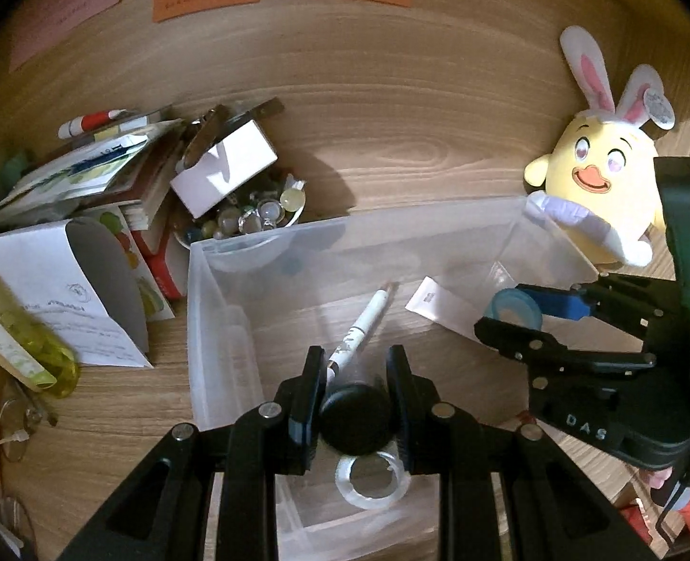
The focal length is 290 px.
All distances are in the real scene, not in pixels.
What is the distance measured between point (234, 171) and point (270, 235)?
0.193ft

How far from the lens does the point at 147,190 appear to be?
147 millimetres

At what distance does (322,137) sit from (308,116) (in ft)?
0.08

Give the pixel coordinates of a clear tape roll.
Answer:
(373,481)

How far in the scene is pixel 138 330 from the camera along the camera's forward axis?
0.16 meters

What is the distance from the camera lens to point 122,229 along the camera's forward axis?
0.14m

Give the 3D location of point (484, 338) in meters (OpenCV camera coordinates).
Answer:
(0.083, 0.035, 0.159)

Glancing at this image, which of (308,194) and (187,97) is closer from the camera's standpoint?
(187,97)

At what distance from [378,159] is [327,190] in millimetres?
60

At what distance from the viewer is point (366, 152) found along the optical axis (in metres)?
0.26

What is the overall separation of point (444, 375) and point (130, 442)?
0.23 meters

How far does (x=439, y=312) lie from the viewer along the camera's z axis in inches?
8.27

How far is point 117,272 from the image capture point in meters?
0.14

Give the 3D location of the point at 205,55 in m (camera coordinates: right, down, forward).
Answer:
(-0.112, -0.176, 0.160)

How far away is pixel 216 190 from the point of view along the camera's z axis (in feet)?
0.58

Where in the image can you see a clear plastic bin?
[205, 316]

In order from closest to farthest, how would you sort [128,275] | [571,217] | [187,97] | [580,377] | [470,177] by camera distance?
1. [580,377]
2. [128,275]
3. [187,97]
4. [571,217]
5. [470,177]

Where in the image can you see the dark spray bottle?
(357, 419)

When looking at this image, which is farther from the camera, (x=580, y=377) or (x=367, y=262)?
(x=367, y=262)

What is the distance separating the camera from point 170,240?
185 mm
